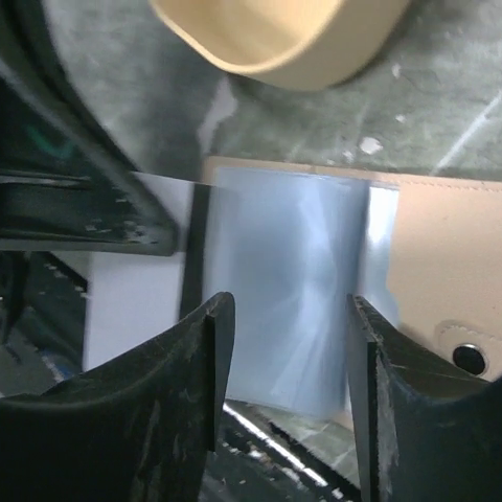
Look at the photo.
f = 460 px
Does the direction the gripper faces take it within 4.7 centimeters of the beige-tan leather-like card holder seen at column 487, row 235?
No.
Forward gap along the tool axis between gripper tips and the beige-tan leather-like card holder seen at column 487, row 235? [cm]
1.3 centimeters.
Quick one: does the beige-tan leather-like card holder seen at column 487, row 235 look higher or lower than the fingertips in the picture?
Higher.
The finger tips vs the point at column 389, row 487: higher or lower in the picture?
Higher.
